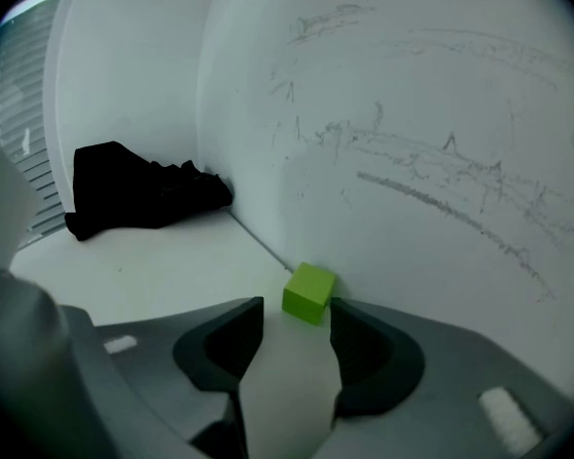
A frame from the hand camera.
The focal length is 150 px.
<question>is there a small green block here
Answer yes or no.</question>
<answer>Yes.</answer>
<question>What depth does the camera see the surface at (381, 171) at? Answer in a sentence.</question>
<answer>The camera sees the surface at (381, 171) at a depth of 64 millimeters.</answer>
